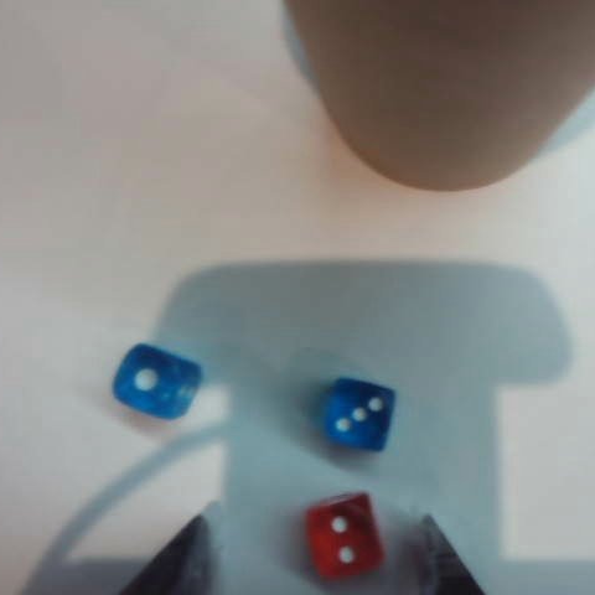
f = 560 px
What is the separation between the fingertips and the small red die (inches)? 0.4
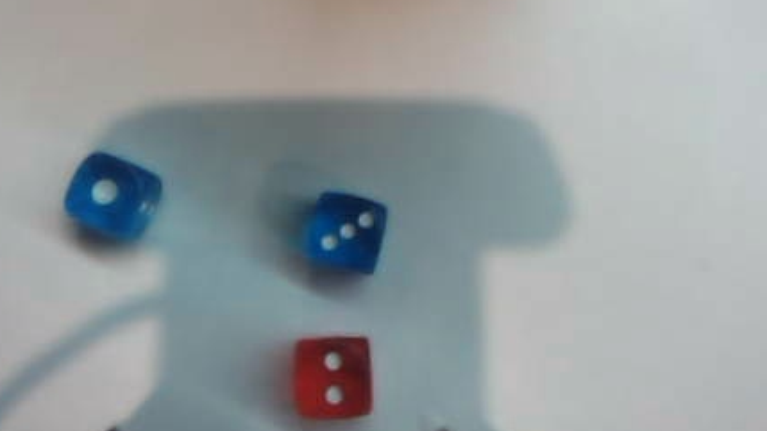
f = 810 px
What is the separation between the fingertips and the small red die (inches)? 1.2
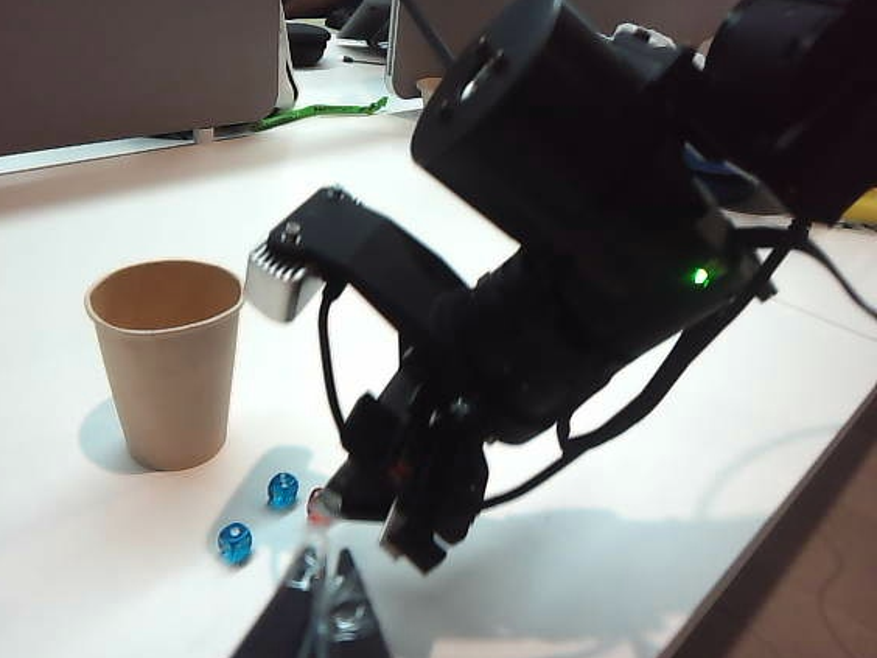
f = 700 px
What is the separation between the fingertips and the tan paper cup (inches)? 12.5
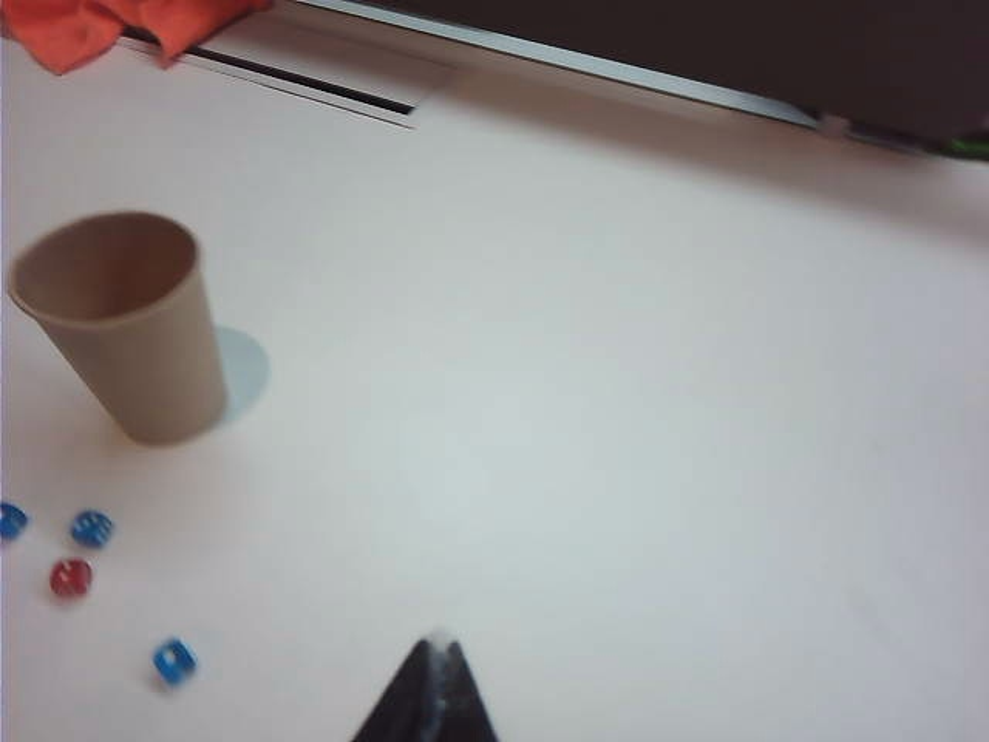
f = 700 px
What is the separation between the fingertips and the tan paper cup (inches)? 12.2
